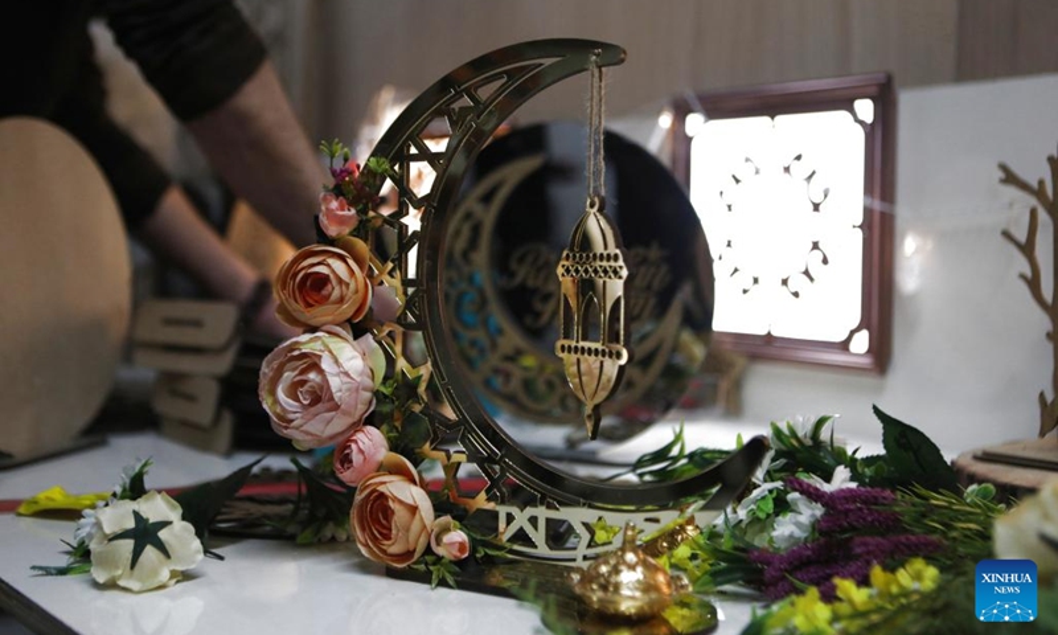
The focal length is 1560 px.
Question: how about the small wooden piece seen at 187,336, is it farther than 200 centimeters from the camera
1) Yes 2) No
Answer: 2

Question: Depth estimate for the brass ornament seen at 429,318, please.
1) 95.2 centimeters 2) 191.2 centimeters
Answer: 1

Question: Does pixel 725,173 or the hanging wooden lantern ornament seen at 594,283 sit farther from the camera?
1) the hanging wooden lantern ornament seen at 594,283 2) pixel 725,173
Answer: 2

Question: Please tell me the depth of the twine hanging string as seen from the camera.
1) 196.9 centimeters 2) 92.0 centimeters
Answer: 2

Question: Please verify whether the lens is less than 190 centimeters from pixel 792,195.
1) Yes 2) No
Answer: 1

